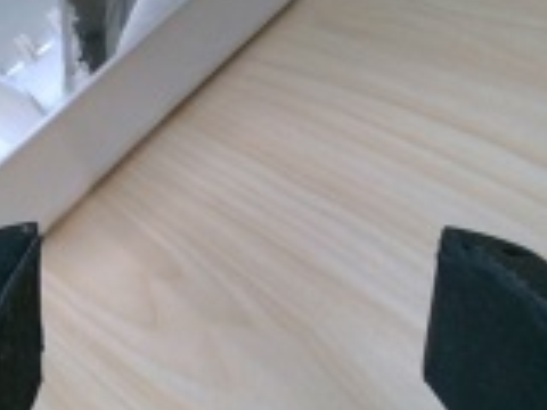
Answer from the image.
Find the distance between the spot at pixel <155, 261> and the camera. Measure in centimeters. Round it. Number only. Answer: 29
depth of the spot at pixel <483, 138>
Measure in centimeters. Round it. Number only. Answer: 29
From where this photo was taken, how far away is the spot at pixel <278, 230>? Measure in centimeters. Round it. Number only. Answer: 28
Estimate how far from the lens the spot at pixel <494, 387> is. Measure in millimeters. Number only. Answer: 90
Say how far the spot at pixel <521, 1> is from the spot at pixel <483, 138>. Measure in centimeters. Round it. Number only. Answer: 8
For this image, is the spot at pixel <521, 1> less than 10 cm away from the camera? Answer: No
